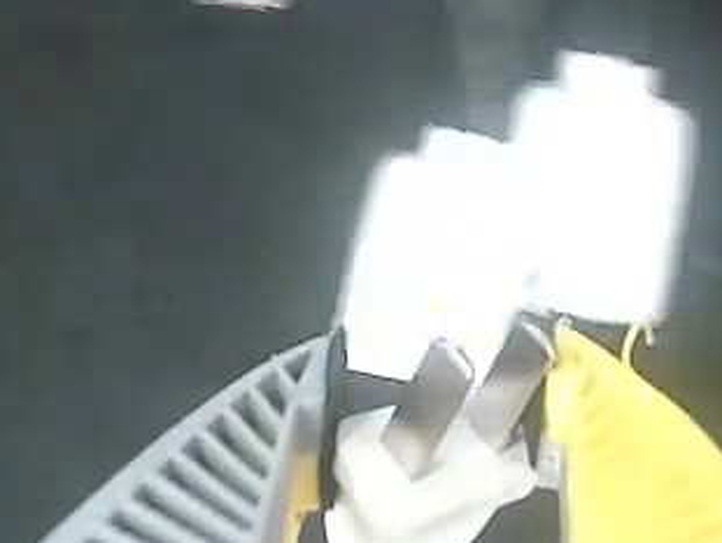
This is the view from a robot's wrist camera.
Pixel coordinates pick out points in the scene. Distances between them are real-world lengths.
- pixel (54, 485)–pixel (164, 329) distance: 5 cm
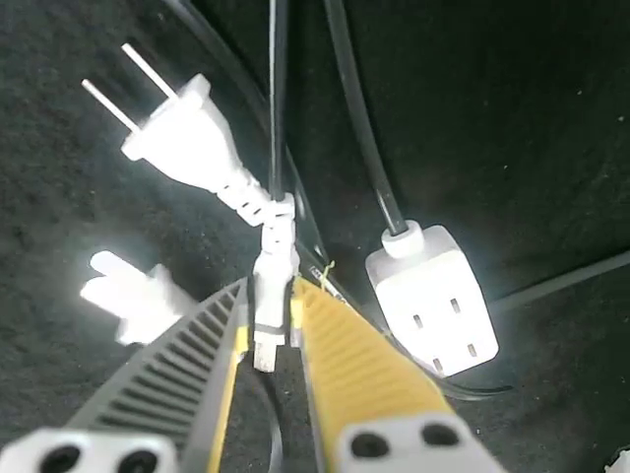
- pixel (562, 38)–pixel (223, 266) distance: 11 cm
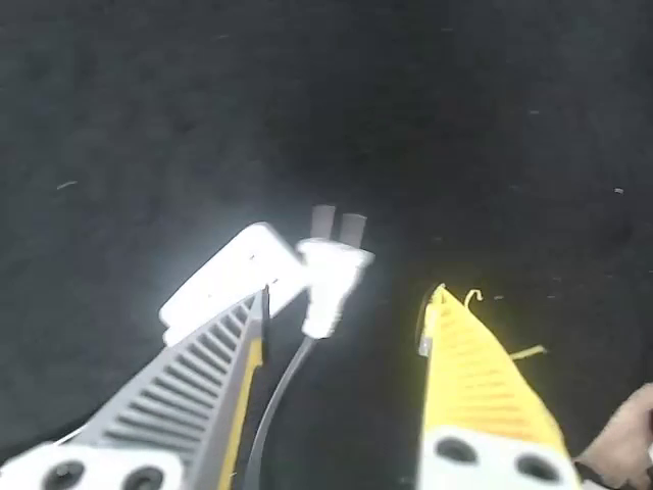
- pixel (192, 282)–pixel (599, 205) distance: 18 cm
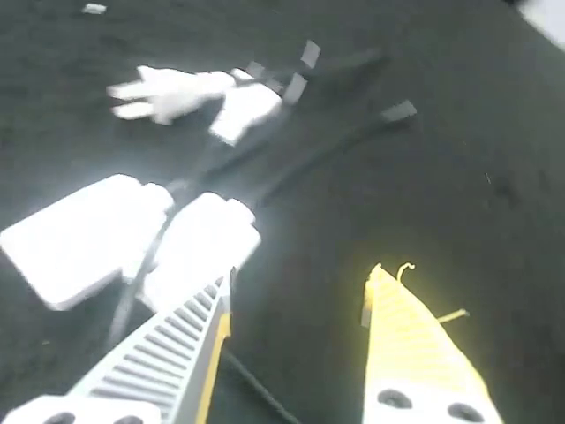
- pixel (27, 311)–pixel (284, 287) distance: 10 cm
